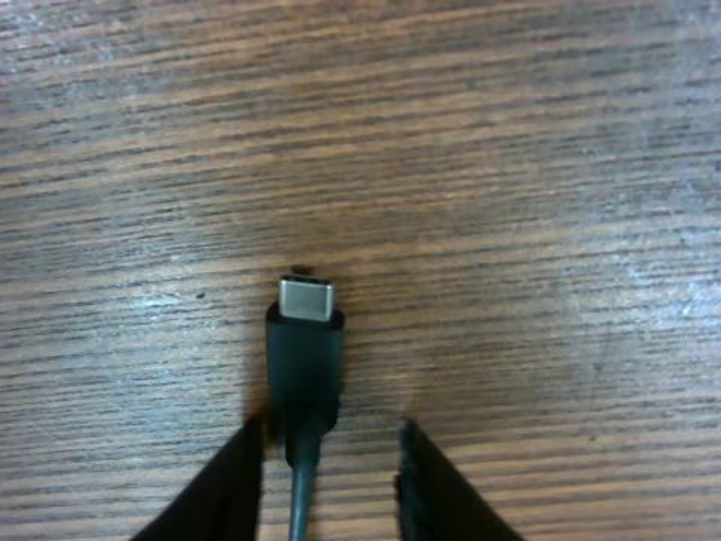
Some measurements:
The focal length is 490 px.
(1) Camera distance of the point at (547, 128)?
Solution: Roughly 0.065 metres.
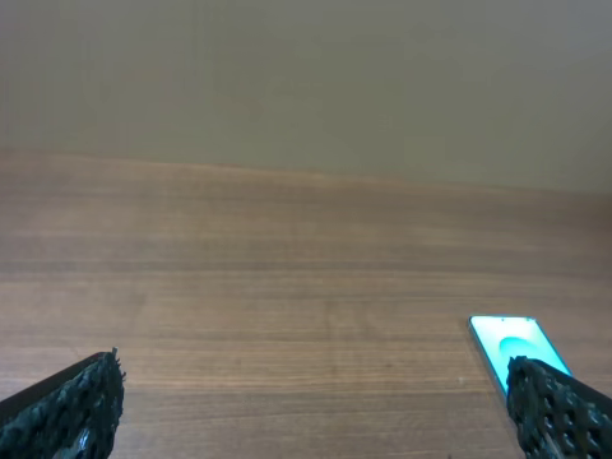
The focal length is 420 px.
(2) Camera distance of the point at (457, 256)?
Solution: Roughly 0.486 metres.
